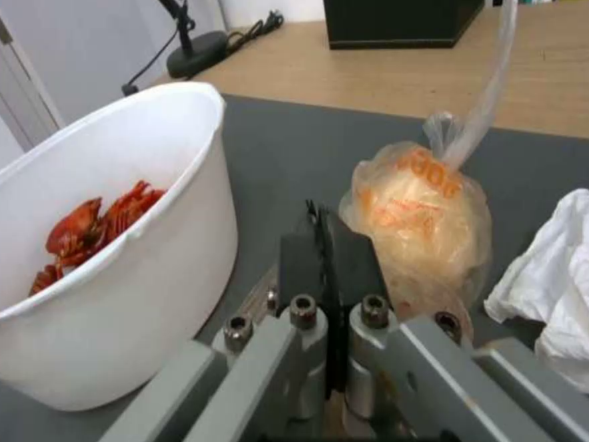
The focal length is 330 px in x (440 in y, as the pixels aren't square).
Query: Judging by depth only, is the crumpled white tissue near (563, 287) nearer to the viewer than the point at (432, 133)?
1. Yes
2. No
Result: 1
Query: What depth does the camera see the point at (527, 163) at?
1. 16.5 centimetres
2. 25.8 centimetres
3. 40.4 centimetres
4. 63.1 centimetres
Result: 2
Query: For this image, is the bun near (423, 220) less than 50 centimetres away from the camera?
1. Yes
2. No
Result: 1
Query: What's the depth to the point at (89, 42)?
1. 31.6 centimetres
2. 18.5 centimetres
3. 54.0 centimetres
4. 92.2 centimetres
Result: 4
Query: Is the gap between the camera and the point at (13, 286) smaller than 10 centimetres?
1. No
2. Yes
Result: 1
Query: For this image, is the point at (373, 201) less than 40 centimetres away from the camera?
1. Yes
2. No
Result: 1
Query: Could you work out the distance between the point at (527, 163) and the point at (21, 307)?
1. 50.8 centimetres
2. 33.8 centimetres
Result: 2
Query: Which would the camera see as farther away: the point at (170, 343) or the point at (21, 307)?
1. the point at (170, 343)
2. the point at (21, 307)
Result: 1
